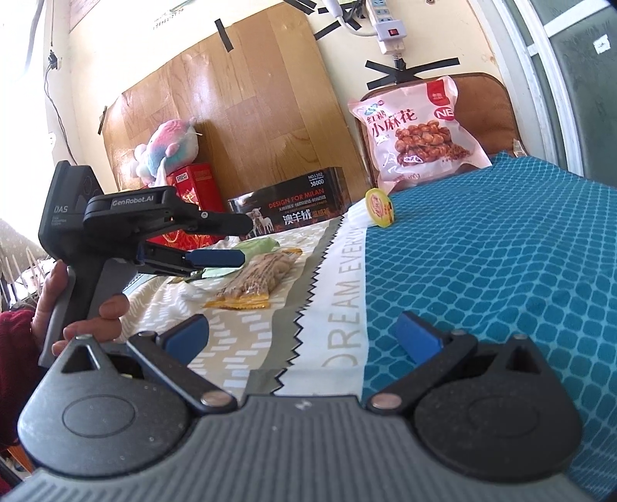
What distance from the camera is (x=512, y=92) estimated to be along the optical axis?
44.3 cm

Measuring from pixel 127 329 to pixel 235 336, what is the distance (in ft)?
0.492

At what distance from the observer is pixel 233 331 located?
19.0 centimetres

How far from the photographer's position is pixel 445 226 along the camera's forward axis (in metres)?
0.242

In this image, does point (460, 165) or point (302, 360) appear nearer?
point (302, 360)

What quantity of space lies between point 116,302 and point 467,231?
0.295 m

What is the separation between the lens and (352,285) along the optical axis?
0.672 feet

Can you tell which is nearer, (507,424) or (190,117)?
(507,424)

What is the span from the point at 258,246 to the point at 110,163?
0.783 meters

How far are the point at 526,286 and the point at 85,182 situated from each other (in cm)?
32.9

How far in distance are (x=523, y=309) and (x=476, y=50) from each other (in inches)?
26.26

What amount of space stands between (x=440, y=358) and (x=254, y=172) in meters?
0.656

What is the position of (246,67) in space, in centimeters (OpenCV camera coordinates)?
(-13.1, -43.9, 58.7)

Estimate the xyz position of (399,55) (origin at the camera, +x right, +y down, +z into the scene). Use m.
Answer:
(0.219, -0.428, 0.499)

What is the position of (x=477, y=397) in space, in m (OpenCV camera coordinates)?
(0.041, 0.034, 0.049)

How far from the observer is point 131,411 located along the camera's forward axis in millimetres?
45

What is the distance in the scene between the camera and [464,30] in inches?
17.17

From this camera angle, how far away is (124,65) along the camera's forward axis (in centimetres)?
65.8

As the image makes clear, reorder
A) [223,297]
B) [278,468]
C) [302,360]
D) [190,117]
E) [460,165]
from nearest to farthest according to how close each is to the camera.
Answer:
1. [278,468]
2. [302,360]
3. [223,297]
4. [460,165]
5. [190,117]

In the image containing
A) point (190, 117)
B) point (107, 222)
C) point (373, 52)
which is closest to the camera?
point (107, 222)

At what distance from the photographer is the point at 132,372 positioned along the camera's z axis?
7.2cm

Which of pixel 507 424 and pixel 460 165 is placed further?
pixel 460 165

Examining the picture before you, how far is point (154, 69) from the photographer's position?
25.29 inches
